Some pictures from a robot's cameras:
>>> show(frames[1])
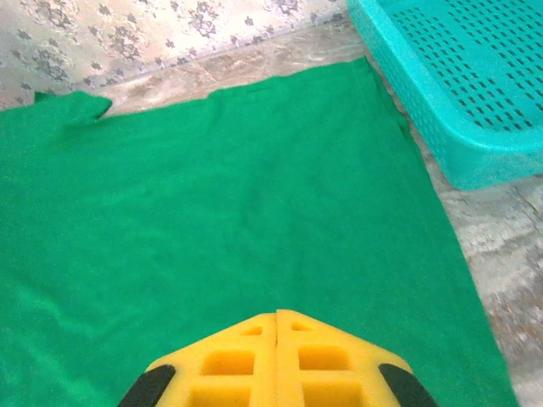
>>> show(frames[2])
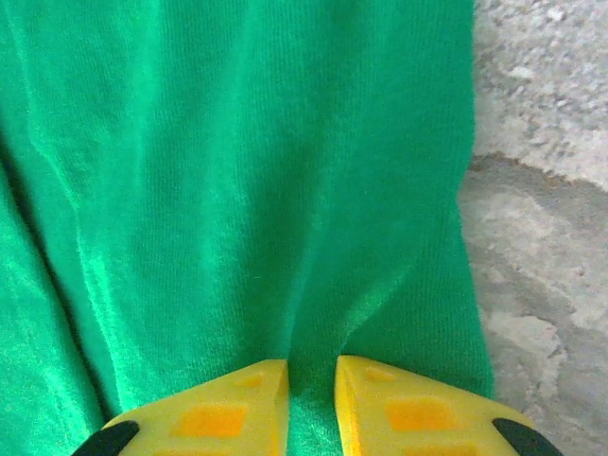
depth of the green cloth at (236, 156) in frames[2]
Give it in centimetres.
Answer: 8.7cm
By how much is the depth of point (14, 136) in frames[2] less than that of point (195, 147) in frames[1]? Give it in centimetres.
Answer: 24.0cm
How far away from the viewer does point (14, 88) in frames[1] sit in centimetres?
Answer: 48.6cm
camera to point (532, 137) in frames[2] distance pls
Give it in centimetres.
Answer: 6.9cm
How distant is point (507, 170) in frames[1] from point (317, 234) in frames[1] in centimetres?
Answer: 14.5cm
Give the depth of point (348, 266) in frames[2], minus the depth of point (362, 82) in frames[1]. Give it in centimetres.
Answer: -27.4cm
